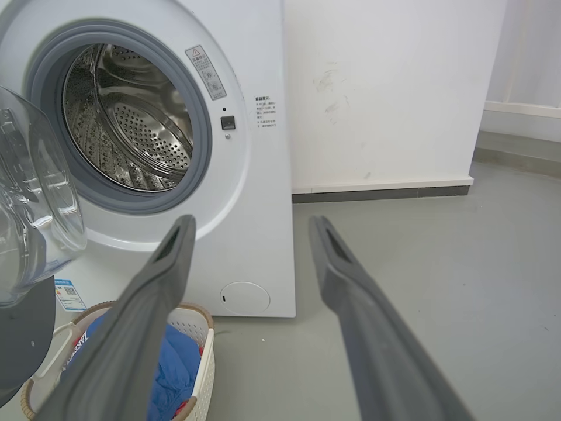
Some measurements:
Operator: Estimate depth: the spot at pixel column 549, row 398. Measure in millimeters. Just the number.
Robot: 544
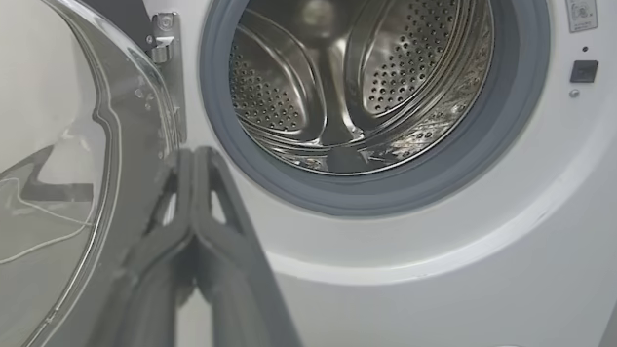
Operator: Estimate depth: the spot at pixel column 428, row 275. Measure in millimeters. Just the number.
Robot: 599
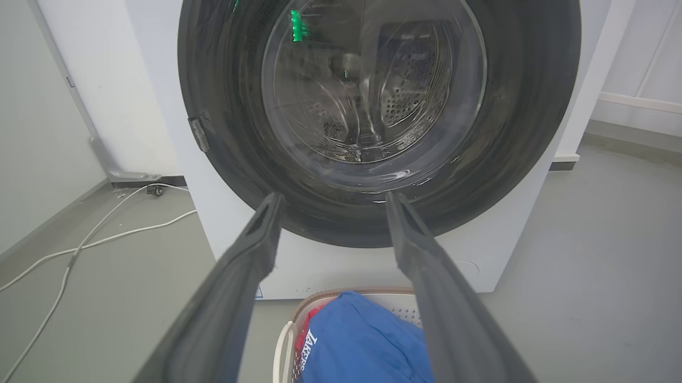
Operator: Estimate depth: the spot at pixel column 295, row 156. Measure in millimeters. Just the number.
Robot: 425
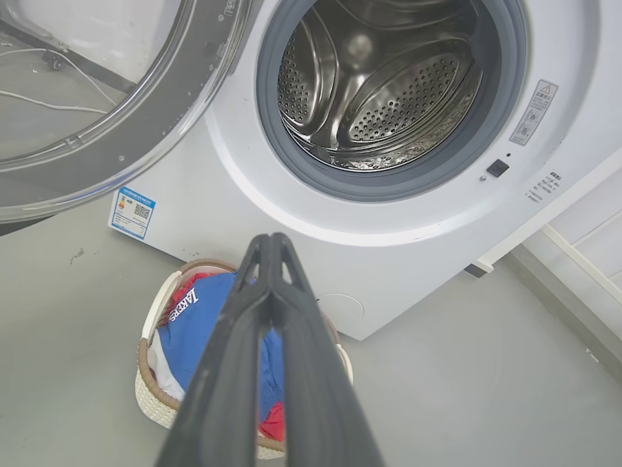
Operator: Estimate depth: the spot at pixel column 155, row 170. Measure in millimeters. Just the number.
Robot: 501
